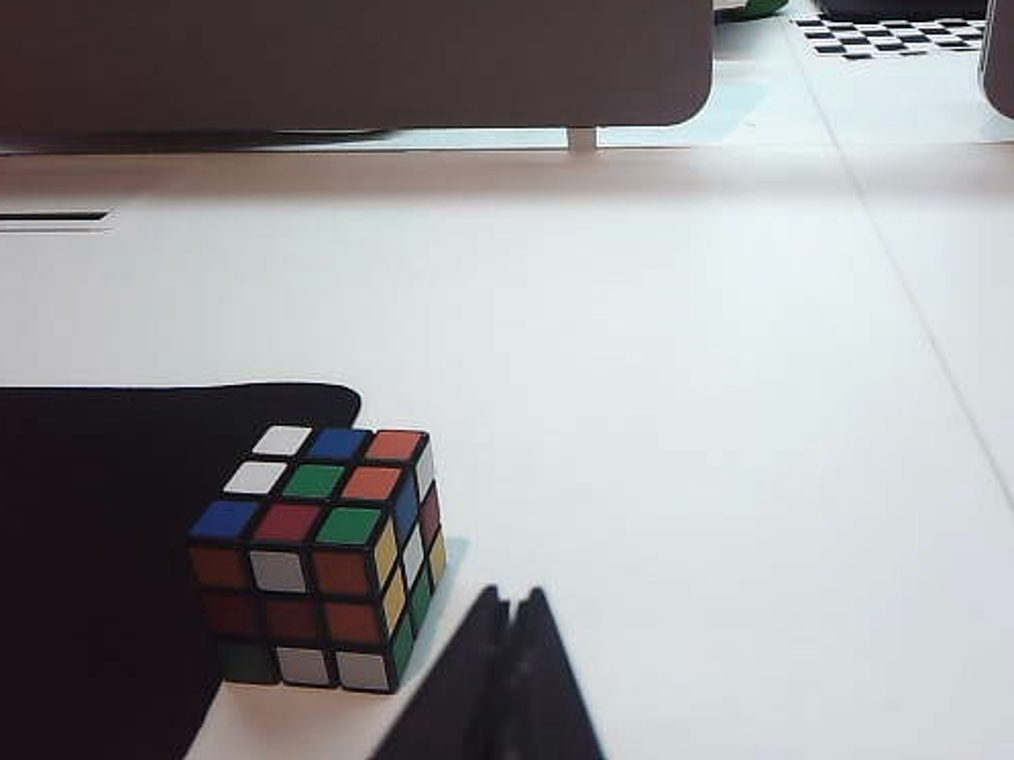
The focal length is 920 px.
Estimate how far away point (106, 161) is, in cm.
74.6
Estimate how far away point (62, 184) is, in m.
0.70
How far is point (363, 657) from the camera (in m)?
0.28
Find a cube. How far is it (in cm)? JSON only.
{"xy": [318, 551], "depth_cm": 26.5}
